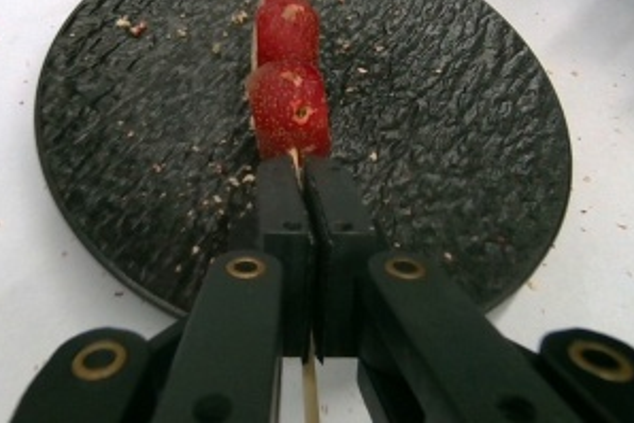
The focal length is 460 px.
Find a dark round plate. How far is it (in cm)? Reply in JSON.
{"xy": [452, 149], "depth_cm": 18.6}
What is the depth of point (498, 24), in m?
0.21
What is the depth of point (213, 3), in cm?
22.0
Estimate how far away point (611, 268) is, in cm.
17.6
